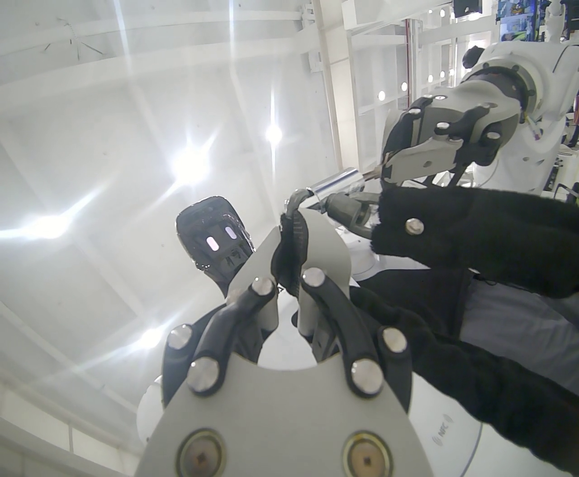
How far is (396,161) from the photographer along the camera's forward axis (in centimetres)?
14.3

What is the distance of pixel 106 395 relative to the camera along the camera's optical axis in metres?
3.560

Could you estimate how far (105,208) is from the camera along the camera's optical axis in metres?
3.274

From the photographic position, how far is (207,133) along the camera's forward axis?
12.280ft

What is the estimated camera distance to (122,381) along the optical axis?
3.682 metres

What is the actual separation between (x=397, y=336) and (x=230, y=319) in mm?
54

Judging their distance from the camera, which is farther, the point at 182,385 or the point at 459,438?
the point at 459,438

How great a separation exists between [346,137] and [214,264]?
204.93 inches

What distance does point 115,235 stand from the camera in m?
3.380

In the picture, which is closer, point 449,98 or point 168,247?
point 449,98

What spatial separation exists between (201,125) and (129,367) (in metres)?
4.495

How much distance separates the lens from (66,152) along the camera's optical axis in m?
2.886

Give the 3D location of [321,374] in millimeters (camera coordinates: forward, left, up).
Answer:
(57, -9, -38)

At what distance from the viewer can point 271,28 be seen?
388.5cm

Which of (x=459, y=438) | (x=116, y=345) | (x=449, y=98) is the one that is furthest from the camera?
(x=116, y=345)

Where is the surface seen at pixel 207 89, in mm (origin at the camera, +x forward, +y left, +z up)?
(3614, 1395, 2420)

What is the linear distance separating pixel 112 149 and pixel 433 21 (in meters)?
7.232
